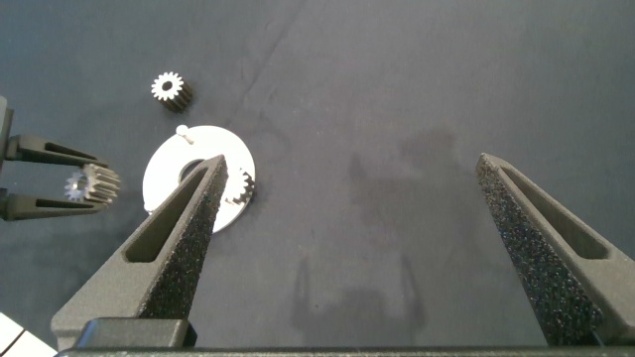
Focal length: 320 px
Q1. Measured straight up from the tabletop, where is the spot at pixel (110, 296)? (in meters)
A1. It's 0.292m up.

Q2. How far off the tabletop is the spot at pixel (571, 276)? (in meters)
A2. Its height is 0.275m.

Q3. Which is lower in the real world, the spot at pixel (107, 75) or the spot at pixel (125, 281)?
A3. The spot at pixel (107, 75) is lower.

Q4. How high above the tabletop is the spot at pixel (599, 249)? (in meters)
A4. It's 0.271m up.

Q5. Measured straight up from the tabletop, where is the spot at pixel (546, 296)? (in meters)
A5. It's 0.265m up.

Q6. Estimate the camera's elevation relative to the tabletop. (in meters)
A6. It's 0.360m up.

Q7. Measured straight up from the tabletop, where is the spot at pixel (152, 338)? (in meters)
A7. Its height is 0.296m.

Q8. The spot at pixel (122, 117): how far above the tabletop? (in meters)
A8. It's 0.000m up.

